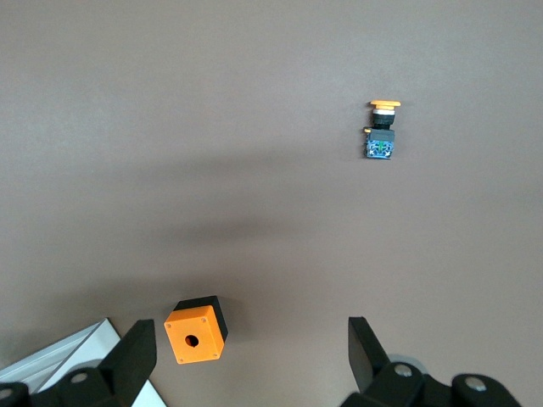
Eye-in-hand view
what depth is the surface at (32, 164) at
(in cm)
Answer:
About 52.8 cm.
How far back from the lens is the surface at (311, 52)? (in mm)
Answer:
About 449 mm.
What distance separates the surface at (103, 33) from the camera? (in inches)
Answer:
About 18.4 in.
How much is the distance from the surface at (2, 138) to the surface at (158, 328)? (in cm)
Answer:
About 40.4 cm.
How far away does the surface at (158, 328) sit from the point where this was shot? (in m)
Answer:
About 0.586 m.
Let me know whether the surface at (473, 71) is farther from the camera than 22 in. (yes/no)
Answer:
No.
